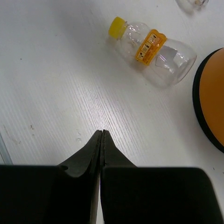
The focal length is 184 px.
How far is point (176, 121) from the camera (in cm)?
32.8
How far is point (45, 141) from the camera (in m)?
0.28
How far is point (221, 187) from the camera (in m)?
0.33
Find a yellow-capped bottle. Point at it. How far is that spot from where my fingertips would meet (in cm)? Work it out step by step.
Where the fingertips would meet: pixel (102, 135), depth ≈ 14.9 cm
Yellow-capped bottle: pixel (154, 50), depth ≈ 28.1 cm
Forward = object depth - fingertip depth = 28.1 - 14.9 = 13.2 cm
Right of the fingertips ≈ 7.5 cm
Down from the fingertips ≈ -11.5 cm
Total distance = √(forward² + right² + down²) = √(13.2² + 7.5² + (-11.5)²) = 19.0 cm
